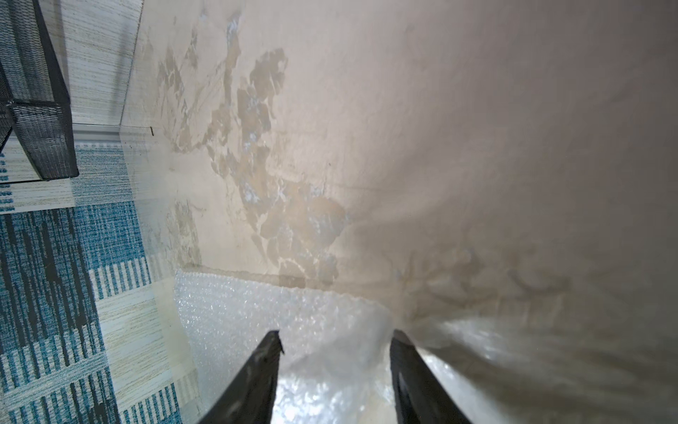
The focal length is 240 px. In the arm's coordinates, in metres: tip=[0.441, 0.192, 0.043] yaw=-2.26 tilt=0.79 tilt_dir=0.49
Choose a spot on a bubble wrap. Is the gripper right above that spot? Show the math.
Bubble wrap: at (335, 329)
Where the gripper would land: (370, 318)
Error right in the image ≈ -0.021 m
Error up in the image ≈ -0.015 m
Image right, in the arm's axes = (cos(yaw), sin(yaw)) = (cos(-2.26), sin(-2.26)) = (-0.636, -0.772)
Image up, in the arm's axes = (-sin(yaw), cos(yaw)) = (0.772, -0.636)
Move = error right × image right + error up × image up = -0.021 × (-0.636, -0.772) + (-0.015) × (0.772, -0.636) = (0.002, 0.026) m
New position = tip + move = (0.441, 0.192) + (0.002, 0.026) = (0.443, 0.218) m
Length of the move = √(0.002² + 0.026²) = 0.026 m
Lined up (within 0.02 m)? 0.026 ≥ 0.02, so no
